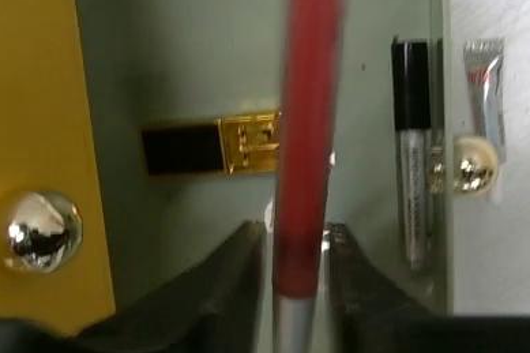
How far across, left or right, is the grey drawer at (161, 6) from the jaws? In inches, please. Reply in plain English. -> I need to move sideways to line up with the grey drawer at (161, 6), and the move is 2 in to the left.
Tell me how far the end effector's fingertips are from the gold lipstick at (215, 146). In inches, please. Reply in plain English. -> The separation between the fingertips and the gold lipstick at (215, 146) measures 3 in.
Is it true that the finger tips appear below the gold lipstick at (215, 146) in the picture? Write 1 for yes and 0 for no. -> 1.
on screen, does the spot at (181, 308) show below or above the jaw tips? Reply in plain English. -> The spot at (181, 308) appears below the jaw tips in the photo.
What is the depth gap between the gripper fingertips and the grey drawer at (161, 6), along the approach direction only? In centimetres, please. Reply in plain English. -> The fingertips would come level with the grey drawer at (161, 6) after a forward move of 11 cm.
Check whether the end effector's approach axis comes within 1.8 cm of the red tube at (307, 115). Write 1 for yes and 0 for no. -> 0
